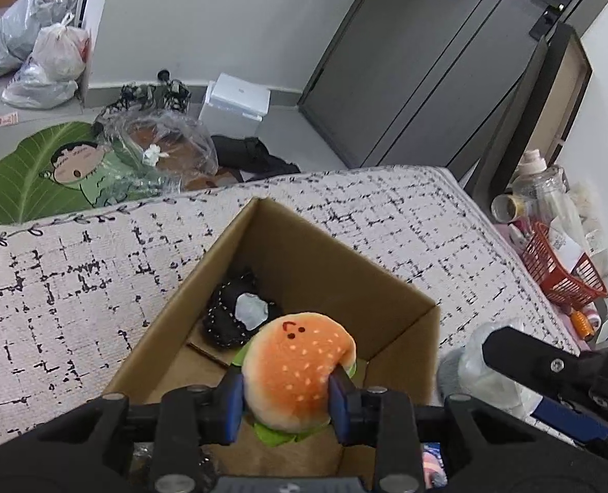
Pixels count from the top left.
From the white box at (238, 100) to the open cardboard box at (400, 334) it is 1041 millimeters.
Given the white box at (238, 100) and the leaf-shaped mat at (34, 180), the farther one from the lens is the white box.
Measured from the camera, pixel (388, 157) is 1323 millimeters away.
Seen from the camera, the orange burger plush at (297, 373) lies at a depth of 124 millimeters.
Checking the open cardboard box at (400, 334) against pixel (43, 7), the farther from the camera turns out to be pixel (43, 7).
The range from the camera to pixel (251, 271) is 288 millimeters.
